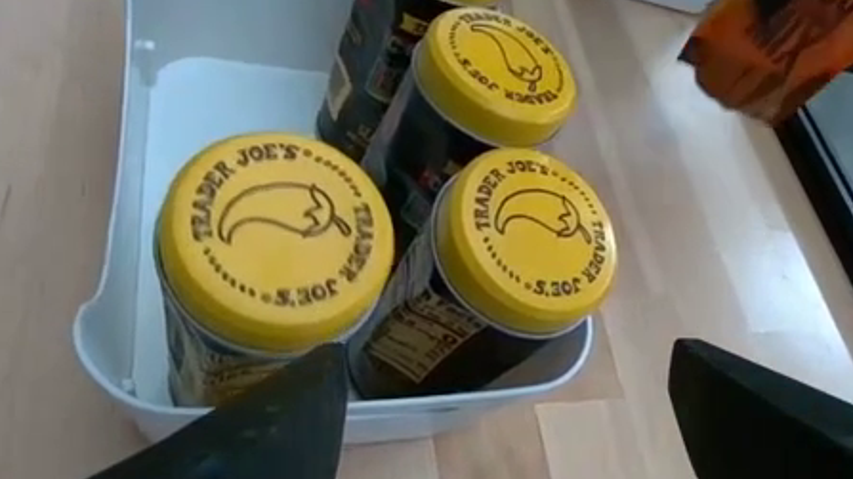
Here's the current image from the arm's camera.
Can I get the width of the yellow lid at (277, 231) in centimeters? -> About 4.8 centimetres
Of the yellow lid at (277, 231) and the white tray at (235, 21), which has the smaller depth? -> The yellow lid
If you stretched a string from the yellow lid at (277, 231) straight to the yellow-lid jar at (502, 279), how long would it be in centimeters? -> About 5.2 centimetres
